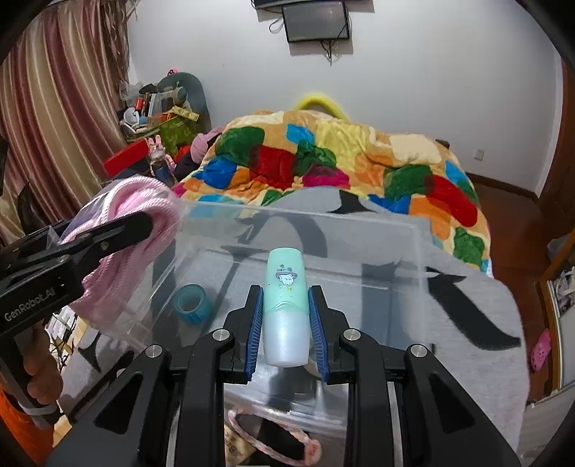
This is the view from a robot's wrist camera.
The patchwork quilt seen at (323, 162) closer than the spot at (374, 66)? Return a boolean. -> True
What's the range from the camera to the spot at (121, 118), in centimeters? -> About 135.1 cm.
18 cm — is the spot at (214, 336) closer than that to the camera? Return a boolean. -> True
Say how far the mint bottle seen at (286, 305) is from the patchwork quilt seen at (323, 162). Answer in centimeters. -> About 62.8 cm.
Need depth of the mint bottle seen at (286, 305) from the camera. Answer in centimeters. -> About 10.6 cm.
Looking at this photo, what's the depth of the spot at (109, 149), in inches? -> About 49.7 in.
